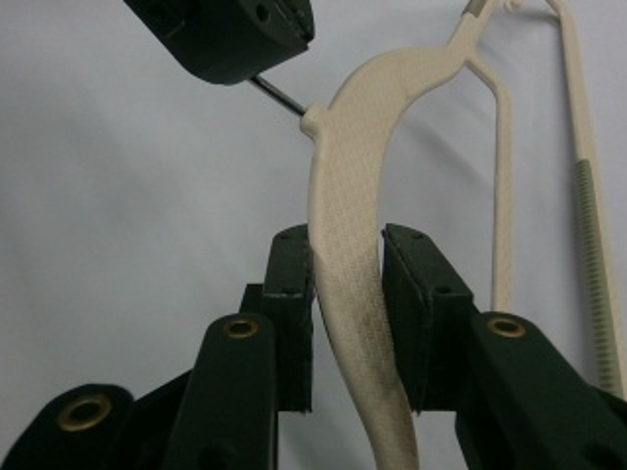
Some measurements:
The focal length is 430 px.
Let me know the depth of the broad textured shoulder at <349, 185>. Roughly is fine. 9 centimeters.
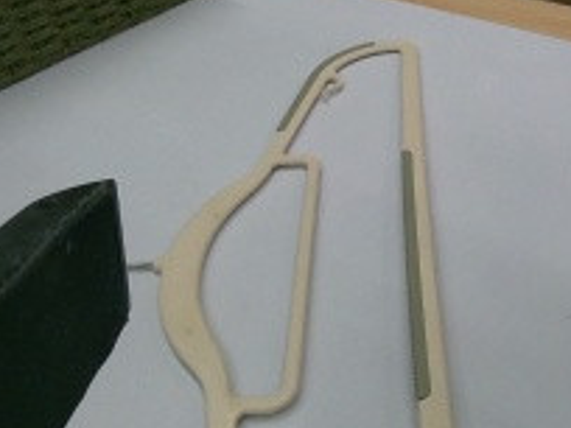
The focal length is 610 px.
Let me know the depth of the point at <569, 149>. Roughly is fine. 32 centimeters.
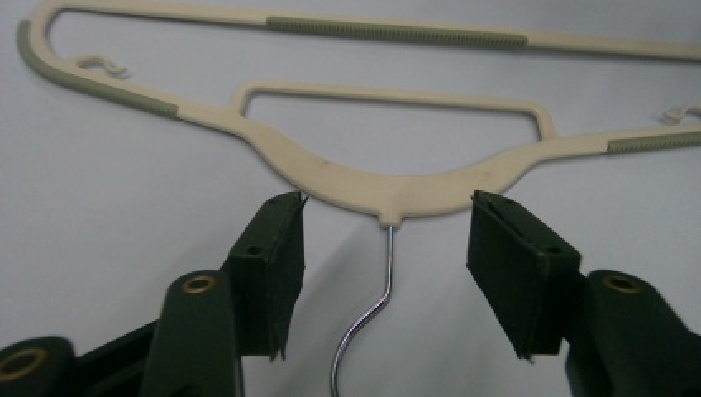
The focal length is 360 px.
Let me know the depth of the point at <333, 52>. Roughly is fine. 20 centimeters.
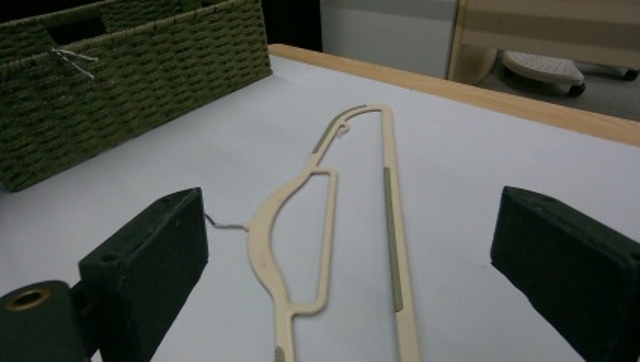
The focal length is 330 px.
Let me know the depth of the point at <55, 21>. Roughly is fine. 51 centimeters.
